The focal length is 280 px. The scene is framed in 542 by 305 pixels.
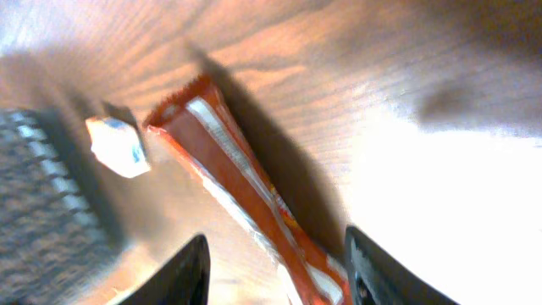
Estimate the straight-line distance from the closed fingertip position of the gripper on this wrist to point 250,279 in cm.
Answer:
21.0

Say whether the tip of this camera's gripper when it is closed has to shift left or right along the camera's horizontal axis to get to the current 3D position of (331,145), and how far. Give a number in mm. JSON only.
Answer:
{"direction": "right", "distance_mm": 32}

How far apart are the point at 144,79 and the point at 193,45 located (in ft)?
0.285

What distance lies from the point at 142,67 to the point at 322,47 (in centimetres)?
17.3

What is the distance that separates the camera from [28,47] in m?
0.447

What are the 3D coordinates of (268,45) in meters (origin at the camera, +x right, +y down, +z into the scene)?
(0.000, -0.054, 0.139)

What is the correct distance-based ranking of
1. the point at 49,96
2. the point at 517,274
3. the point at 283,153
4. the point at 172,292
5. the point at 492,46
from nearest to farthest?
the point at 172,292 → the point at 492,46 → the point at 517,274 → the point at 283,153 → the point at 49,96

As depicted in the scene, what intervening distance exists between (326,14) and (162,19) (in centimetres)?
12.5

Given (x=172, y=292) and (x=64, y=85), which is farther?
(x=64, y=85)

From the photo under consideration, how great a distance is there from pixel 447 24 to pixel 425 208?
76 millimetres

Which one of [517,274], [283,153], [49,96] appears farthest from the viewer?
[49,96]

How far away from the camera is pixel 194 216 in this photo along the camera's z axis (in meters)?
0.304

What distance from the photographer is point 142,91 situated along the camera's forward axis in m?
0.252

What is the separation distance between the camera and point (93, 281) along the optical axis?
0.500m

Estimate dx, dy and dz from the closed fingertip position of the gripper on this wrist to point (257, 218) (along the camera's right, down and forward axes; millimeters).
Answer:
(-6, 1, 54)

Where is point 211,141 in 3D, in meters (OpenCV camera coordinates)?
(-0.031, -0.005, 0.148)

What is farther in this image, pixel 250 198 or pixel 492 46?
pixel 250 198

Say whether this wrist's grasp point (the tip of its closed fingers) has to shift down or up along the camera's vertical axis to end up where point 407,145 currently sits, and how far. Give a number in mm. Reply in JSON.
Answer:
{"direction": "up", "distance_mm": 37}

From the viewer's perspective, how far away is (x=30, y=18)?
14.72 inches

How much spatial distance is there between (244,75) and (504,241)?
142mm

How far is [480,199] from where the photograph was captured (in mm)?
105

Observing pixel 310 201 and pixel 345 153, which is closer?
pixel 345 153

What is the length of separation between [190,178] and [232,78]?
13.5cm

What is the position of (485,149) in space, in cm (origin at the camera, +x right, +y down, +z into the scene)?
(7.8, -0.1, 9.7)

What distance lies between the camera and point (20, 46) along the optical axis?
0.482 m

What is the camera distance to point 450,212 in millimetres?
116

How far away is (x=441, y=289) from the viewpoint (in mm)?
135
